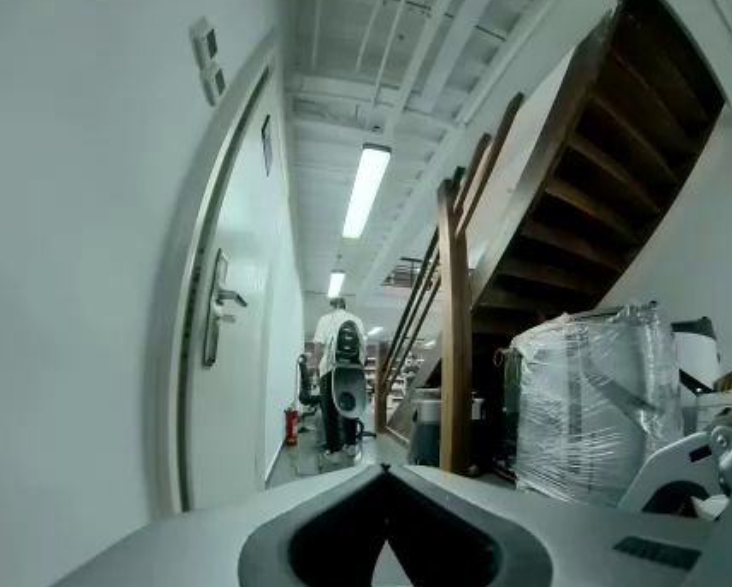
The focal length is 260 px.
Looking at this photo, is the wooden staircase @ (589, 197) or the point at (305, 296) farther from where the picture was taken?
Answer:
The point at (305, 296).
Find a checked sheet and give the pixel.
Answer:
This image doesn't seem to have a checked sheet in it.
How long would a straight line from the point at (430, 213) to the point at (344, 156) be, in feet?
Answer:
Approximately 4.0 feet.
